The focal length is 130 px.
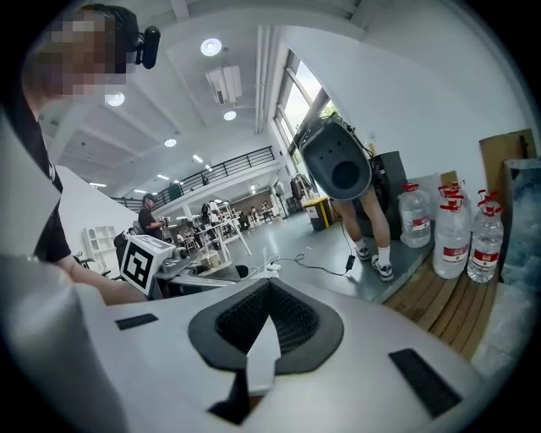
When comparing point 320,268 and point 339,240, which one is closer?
point 320,268

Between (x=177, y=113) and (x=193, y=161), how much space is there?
2.620m

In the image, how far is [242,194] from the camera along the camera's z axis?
657.3 centimetres

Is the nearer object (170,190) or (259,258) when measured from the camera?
(259,258)

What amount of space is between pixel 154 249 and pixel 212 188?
21.718ft

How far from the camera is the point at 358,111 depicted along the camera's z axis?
1.370 meters

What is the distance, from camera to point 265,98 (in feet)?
13.177

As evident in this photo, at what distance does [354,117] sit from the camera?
1513 millimetres

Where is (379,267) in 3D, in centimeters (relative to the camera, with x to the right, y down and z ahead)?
(78.3, 37.2, 70.3)

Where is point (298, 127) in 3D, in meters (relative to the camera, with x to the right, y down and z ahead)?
(0.968, -2.857, 3.598)

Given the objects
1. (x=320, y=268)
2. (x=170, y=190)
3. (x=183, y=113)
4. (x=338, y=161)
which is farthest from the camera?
(x=170, y=190)

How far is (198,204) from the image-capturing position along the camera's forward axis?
6.351 m

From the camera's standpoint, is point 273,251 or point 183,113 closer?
point 273,251

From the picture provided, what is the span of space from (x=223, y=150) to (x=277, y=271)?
262.35 inches

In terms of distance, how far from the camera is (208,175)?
6.187 metres

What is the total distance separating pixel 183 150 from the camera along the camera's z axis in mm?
5738

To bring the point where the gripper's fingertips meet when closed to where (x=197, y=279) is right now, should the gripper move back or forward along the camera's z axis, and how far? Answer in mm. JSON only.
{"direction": "forward", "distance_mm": 48}

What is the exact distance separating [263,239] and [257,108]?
5331 mm

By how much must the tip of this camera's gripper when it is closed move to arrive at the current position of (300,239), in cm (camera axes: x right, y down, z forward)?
(56.5, 37.8, 208.8)

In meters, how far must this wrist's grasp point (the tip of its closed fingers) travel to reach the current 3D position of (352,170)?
0.790

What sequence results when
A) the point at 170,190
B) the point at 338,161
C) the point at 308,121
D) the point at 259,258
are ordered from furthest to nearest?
1. the point at 170,190
2. the point at 308,121
3. the point at 259,258
4. the point at 338,161

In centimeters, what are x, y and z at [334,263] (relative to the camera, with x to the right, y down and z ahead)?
(65.4, 48.1, 115.1)

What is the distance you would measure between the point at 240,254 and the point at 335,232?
191.9cm

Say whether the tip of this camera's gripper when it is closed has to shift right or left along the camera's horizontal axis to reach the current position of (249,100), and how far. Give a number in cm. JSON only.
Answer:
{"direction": "left", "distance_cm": 81.4}

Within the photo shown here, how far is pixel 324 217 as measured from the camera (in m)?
2.223

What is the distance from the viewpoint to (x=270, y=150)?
6295 millimetres

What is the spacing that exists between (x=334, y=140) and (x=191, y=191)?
6799 millimetres
